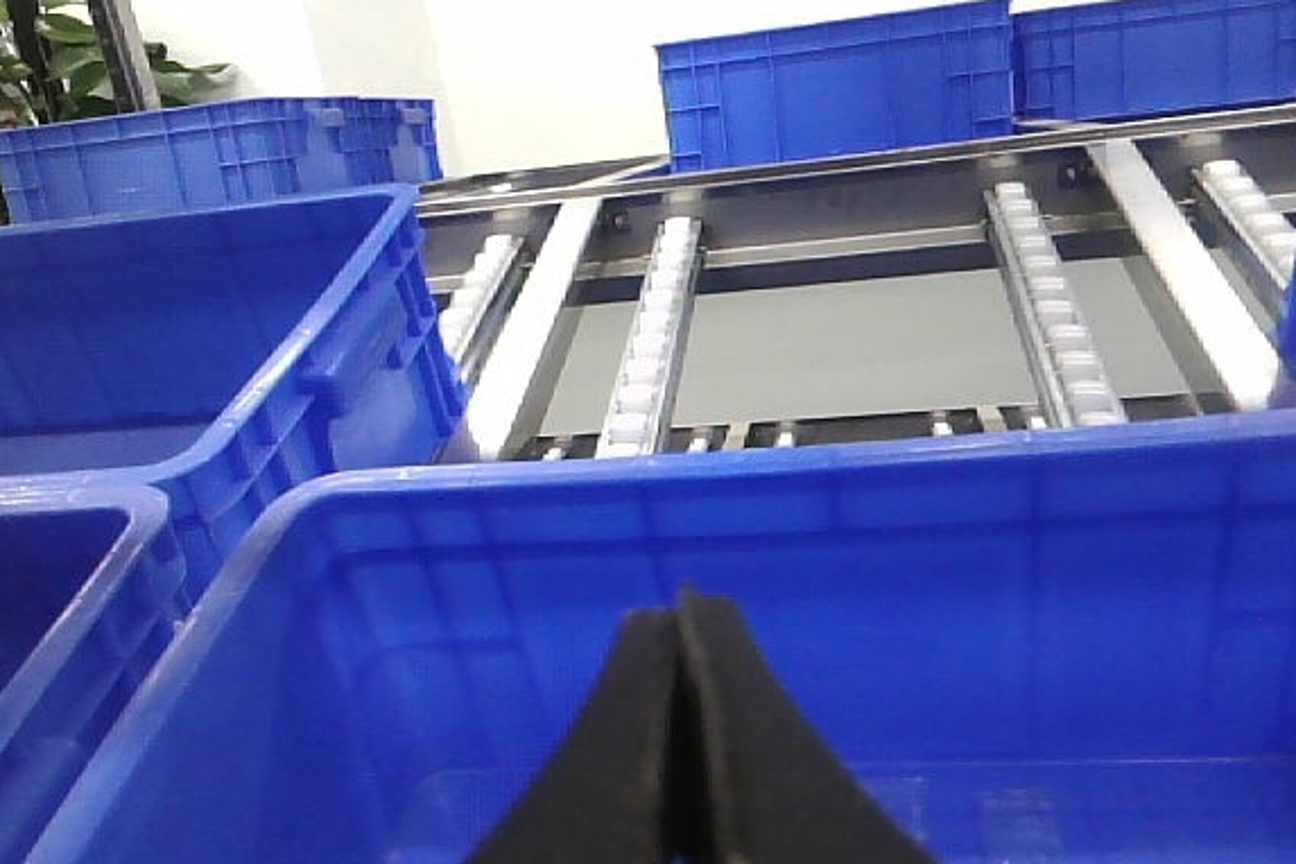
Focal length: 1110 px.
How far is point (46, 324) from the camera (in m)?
0.814
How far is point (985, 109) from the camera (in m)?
1.384
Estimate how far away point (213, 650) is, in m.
0.370
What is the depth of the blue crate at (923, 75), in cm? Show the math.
Real span ≈ 42.8 cm
Edges: (665, 109), (1010, 65)
Span in the image = sqrt((1010 - 665)^2 + (109 - 65)^2) = 348 px
Distance = focal length * real span / span in the image = 1110 * 42.8 / 348 = 136.5 cm
